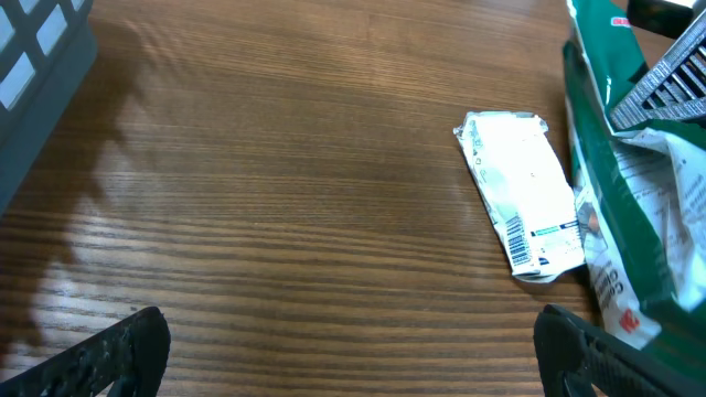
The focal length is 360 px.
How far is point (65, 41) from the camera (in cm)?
19.8
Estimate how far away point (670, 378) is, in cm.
6.1
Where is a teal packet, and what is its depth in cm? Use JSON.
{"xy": [638, 165], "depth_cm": 20.6}
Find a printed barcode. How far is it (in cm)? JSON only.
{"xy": [519, 247], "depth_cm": 22.7}
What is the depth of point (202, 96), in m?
0.24
